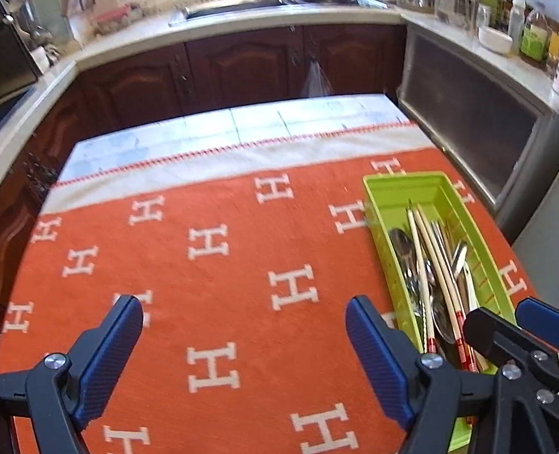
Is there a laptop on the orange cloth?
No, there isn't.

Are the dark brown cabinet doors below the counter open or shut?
The dark brown cabinet doors are shut.

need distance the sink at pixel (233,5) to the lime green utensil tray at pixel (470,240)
~115 centimetres

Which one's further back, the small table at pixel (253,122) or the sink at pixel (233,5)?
The more distant is the sink.

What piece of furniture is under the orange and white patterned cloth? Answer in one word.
Table

